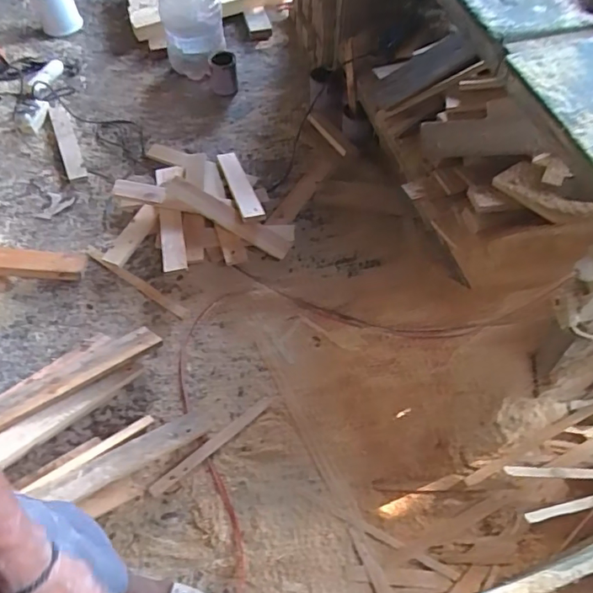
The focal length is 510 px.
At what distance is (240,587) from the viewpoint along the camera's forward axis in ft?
3.68

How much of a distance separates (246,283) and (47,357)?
598mm

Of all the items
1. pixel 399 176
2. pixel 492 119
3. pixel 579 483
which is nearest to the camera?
pixel 579 483

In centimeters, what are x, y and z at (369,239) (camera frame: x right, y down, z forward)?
(23.8, -18.5, 166.1)

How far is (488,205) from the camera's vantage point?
1.32m

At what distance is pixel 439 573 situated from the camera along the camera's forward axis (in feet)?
3.63

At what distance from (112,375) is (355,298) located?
70.2 cm

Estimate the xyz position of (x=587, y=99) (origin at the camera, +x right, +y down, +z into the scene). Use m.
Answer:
(0.487, -0.329, 0.853)

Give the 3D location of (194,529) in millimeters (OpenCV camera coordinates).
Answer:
(-239, 543, 1188)

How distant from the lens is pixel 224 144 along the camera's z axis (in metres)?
1.91

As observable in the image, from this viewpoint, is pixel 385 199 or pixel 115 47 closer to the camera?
pixel 385 199

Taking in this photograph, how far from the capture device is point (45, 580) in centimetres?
46.6

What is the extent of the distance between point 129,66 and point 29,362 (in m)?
1.37

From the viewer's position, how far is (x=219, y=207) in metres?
1.60

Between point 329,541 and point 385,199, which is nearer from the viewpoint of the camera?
point 329,541

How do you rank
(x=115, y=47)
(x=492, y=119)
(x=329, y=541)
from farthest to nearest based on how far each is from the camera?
(x=115, y=47), (x=492, y=119), (x=329, y=541)

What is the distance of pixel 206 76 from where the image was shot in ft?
6.85

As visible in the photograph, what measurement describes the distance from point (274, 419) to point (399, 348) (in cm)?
37.7

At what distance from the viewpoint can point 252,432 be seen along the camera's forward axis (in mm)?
1321

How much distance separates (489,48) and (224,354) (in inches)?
38.78

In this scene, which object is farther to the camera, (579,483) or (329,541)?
(329,541)

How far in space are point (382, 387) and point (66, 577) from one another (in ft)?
2.96

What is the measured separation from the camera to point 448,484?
3.791 feet
